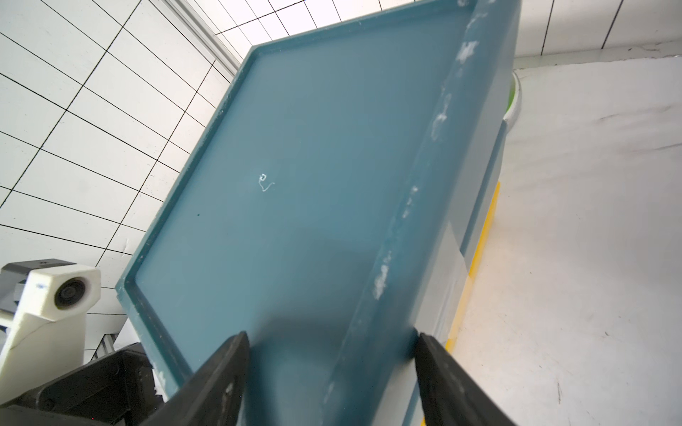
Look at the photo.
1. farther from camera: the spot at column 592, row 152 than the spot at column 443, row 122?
yep
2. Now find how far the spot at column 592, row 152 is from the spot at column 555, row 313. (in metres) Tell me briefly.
Close to 0.161m.
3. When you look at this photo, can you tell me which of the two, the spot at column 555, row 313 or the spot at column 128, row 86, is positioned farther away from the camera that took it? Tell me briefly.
Probably the spot at column 128, row 86.
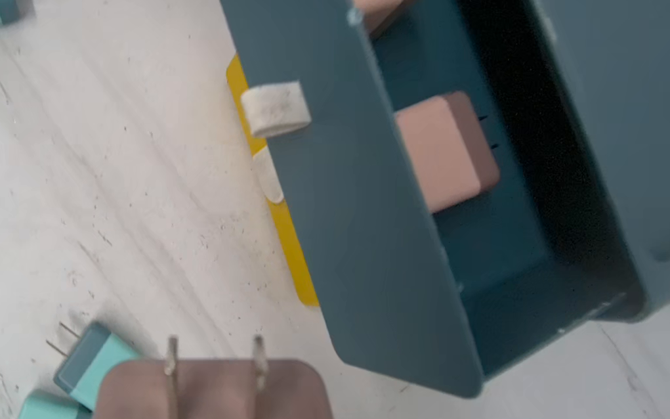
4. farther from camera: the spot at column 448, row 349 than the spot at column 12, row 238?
nope
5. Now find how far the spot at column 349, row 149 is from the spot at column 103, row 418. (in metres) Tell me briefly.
Close to 0.106m.
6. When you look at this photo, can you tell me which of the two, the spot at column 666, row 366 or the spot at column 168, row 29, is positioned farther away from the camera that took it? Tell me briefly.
Probably the spot at column 666, row 366.
